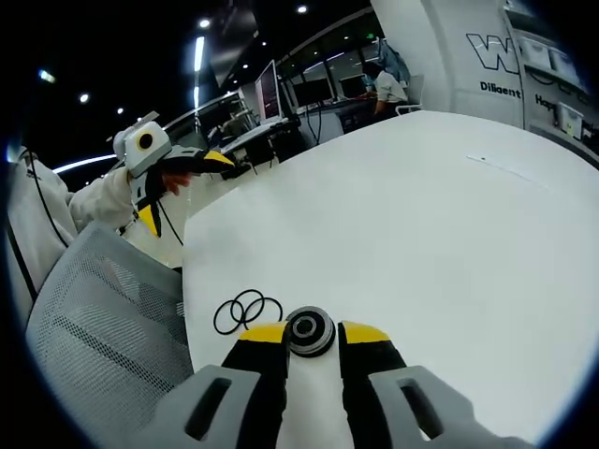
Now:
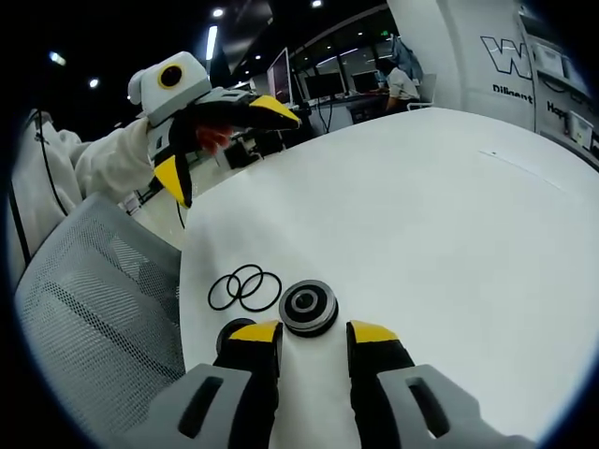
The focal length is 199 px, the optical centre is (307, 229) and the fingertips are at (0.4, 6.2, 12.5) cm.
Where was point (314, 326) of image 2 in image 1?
[314, 349]
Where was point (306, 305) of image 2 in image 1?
[306, 330]
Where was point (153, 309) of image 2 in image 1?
[160, 333]
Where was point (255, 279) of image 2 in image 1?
[256, 304]
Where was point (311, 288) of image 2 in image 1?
[310, 314]
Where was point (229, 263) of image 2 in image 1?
[230, 285]
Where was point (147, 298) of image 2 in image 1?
[154, 324]
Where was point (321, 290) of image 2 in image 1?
[319, 316]
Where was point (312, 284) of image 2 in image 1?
[310, 311]
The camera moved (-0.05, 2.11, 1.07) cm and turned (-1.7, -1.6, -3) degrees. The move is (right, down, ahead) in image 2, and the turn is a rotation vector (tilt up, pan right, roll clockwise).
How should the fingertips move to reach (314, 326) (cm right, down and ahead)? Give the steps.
Match in image 1: (314, 349)
Lens distortion: too large to triangulate
Depth by eye ~ 12.3 cm
Right of the camera ~ 0.4 cm
Down from the camera ~ 6.5 cm
Offset = (right, down, depth) - fingertips = (0.4, 6.5, 12.3) - (0.4, 6.2, 12.5) = (0.0, 0.3, -0.2) cm
Would the fingertips close on that exact spot? yes
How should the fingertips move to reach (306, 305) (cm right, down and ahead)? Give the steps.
Match in image 1: (306, 330)
Lens distortion: too large to triangulate
Depth by eye ~ 13.2 cm
Right of the camera ~ -0.1 cm
Down from the camera ~ 5.3 cm
Offset = (right, down, depth) - fingertips = (-0.1, 5.3, 13.2) - (0.4, 6.2, 12.5) = (-0.5, -0.9, 0.7) cm
Would the fingertips close on that exact spot? maybe
